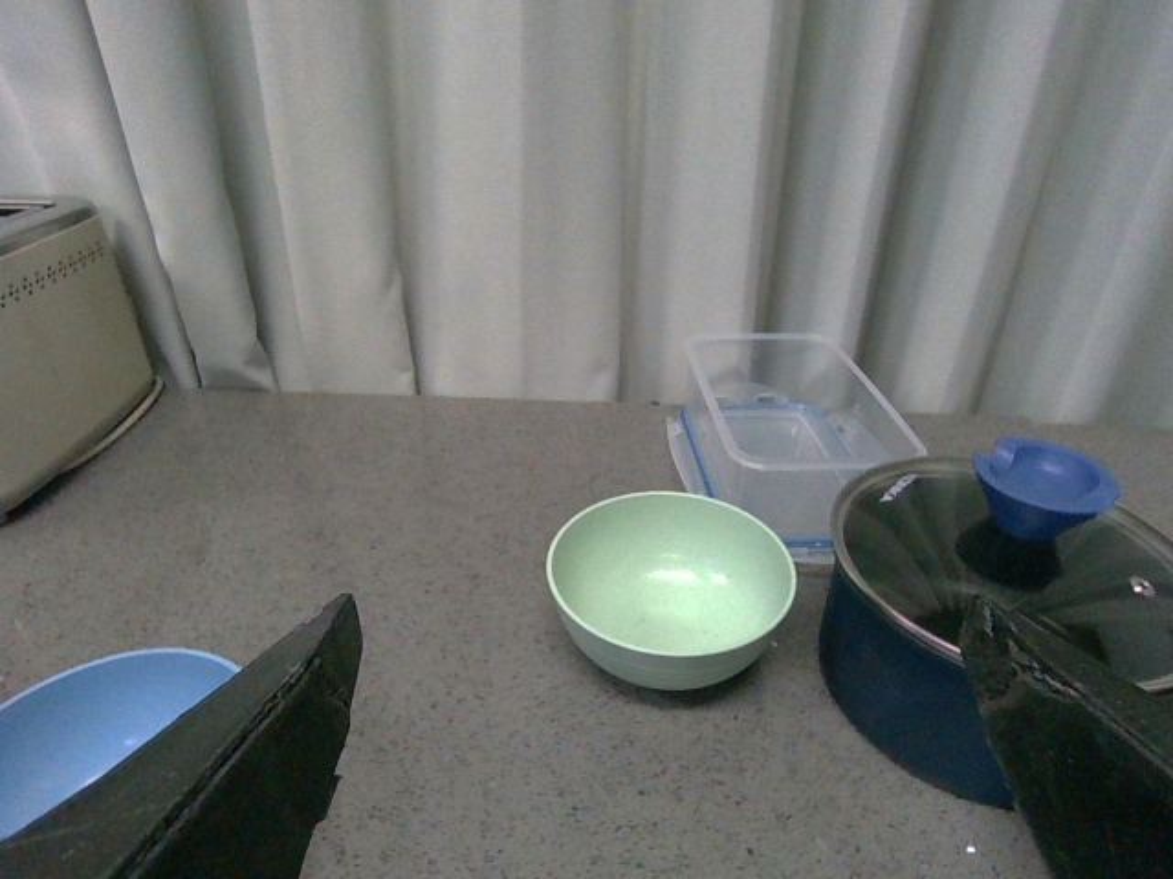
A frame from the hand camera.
The physical width of the green bowl at (671, 586) comes out to 13.1 cm.
Going straight from the blue bowl at (92, 724) to the green bowl at (671, 586) covers 30.8 cm.
The nearer to the camera, of the green bowl at (671, 586) and the blue bowl at (92, 724), is the blue bowl.
